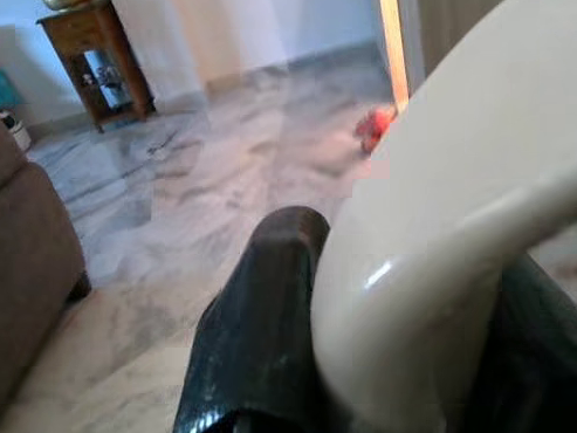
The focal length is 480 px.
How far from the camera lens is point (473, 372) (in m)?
0.065

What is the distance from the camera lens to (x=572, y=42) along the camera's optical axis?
6.2 centimetres

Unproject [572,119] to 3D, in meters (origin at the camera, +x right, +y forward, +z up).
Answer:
(0.035, 0.057, 0.012)

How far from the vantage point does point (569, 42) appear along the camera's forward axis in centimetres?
6.2

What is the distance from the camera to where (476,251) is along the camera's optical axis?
6.2cm

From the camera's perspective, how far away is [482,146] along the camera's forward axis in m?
0.065

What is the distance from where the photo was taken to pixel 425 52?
1037 millimetres

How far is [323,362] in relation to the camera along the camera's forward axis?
6.3cm

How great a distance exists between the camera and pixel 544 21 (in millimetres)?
68

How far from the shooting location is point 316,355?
0.212 feet
